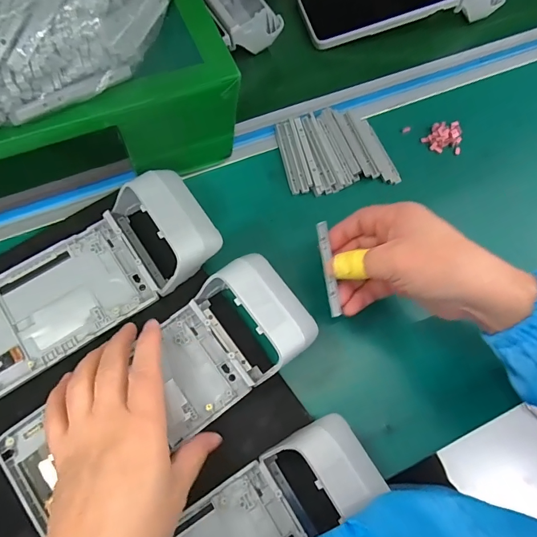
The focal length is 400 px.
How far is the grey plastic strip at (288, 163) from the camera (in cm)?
38.0
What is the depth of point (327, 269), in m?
0.306
